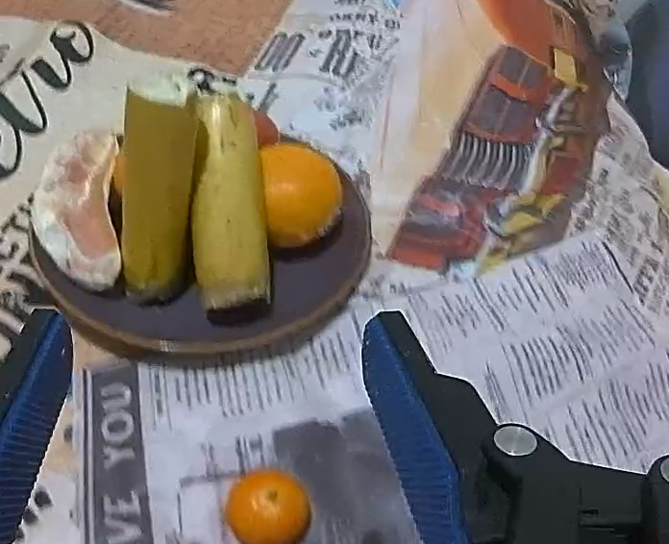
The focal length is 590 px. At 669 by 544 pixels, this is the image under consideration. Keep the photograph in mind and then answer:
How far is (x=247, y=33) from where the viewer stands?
0.489 m

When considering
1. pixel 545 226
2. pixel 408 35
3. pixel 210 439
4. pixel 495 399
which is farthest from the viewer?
pixel 408 35

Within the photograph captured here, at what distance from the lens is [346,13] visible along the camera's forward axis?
19.54 inches

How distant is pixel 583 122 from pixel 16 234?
0.420m

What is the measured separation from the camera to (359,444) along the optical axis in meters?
0.266

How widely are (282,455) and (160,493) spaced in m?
0.056

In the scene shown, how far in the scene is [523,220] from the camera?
1.166 feet

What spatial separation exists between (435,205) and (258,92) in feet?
0.568

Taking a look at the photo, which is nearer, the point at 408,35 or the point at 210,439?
the point at 210,439

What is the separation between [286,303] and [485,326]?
0.342 ft

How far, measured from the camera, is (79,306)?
0.892 ft

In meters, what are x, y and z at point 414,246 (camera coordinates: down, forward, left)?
(-0.014, 0.342, -0.046)

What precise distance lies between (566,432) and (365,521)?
0.349 ft

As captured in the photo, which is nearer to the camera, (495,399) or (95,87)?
(495,399)

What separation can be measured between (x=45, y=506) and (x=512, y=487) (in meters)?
0.218

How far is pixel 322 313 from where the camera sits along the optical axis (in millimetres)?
292

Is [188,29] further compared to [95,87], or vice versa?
[188,29]

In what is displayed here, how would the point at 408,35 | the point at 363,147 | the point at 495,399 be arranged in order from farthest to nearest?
the point at 408,35 → the point at 363,147 → the point at 495,399

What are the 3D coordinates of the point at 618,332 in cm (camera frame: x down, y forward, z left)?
(3.8, 30.2, -15.8)

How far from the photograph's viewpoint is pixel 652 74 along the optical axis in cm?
117.4

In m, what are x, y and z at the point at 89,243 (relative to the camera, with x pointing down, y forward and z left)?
(-0.013, 0.286, 0.124)

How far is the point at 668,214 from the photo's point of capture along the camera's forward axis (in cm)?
37.9

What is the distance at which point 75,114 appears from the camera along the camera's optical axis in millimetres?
408
